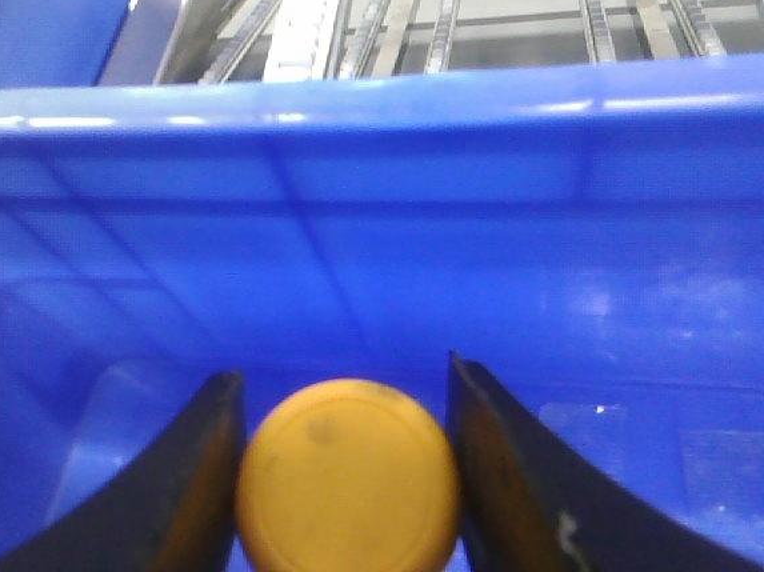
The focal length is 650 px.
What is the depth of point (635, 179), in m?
0.131
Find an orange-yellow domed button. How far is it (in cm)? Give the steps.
Position in the image: (347, 488)
Edge pixels: (240, 475), (456, 475)
Size in pixels = 456 − 240 = 216 px
Physical size ≈ 3.4 cm
Distance from the camera = focal length × physical size ÷ size in pixels = 650 × 3.4 ÷ 216 = 10.2 cm
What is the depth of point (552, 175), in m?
0.134
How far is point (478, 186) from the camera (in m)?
0.140
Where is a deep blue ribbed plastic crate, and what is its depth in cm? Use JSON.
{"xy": [555, 224], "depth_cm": 14.8}
